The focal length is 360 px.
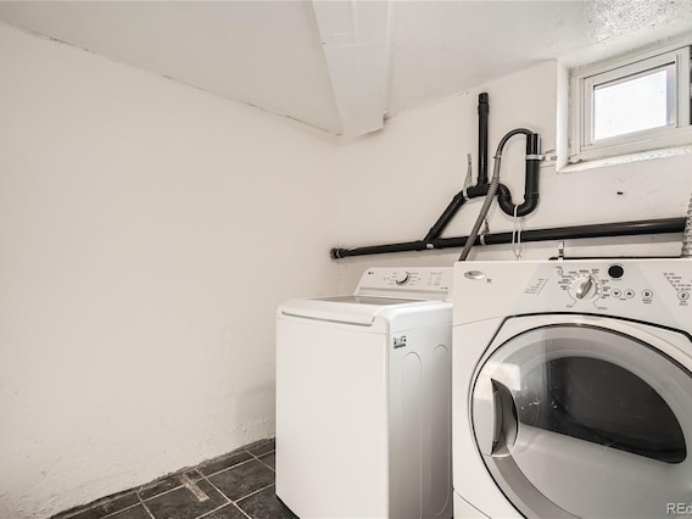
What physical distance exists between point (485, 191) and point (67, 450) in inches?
80.0

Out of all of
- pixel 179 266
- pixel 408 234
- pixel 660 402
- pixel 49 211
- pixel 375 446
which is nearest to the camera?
pixel 660 402

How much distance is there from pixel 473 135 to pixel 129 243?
1656mm

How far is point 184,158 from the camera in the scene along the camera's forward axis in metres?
1.73

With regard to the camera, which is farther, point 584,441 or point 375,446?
point 375,446

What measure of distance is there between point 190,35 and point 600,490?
1.92 meters

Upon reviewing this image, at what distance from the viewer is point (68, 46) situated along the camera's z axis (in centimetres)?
145

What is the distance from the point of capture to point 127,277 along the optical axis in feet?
5.12

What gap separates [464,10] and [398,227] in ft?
3.52

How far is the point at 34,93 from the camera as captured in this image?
4.52 feet

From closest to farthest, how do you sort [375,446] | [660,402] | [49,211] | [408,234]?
[660,402]
[375,446]
[49,211]
[408,234]

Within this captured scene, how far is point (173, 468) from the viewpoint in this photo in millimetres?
1669

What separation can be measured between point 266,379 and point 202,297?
58 cm

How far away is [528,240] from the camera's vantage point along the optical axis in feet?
5.12

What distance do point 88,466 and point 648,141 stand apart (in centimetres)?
257

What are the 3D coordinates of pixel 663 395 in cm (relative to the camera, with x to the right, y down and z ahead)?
(64, 28, 72)

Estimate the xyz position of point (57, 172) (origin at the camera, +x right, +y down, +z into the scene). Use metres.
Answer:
(-1.10, -0.33, 1.41)

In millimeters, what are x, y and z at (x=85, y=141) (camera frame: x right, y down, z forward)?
(-1037, -470, 1477)

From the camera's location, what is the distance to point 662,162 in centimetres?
129

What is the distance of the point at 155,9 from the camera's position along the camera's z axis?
1274 mm

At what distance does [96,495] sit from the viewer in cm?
147

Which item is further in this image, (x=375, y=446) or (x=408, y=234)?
(x=408, y=234)

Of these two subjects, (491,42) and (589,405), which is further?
(491,42)
